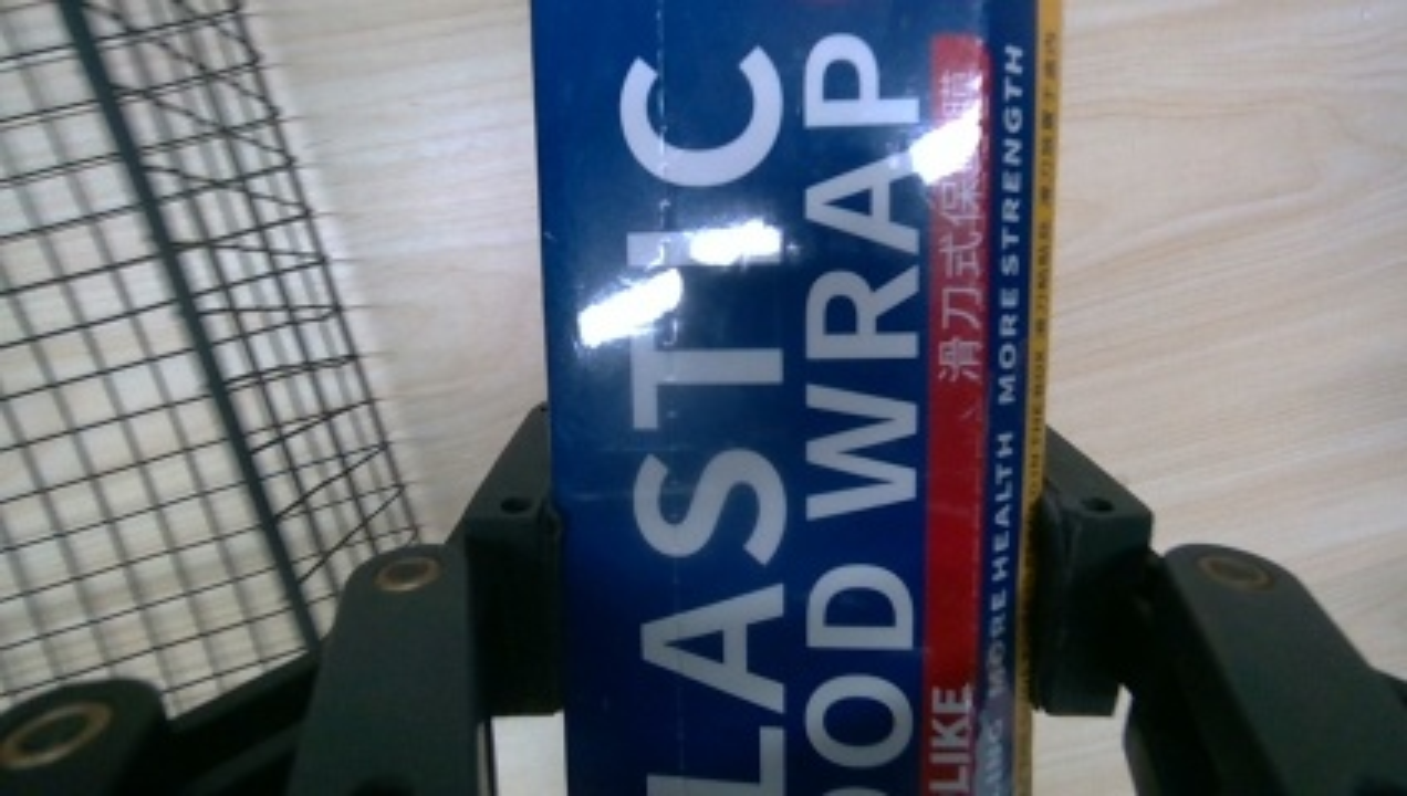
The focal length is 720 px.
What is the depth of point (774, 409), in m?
0.072
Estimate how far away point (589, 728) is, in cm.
7.8
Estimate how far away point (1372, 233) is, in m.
0.232
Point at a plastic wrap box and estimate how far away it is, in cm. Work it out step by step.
Location: (798, 144)
Edge pixels: (552, 398), (1040, 398)
Size in pixels = 1040 − 552 = 488 px
Real size ≈ 5.0 cm
Depth = focal length × real size ÷ size in pixels = 720 × 5.0 ÷ 488 = 7.4 cm
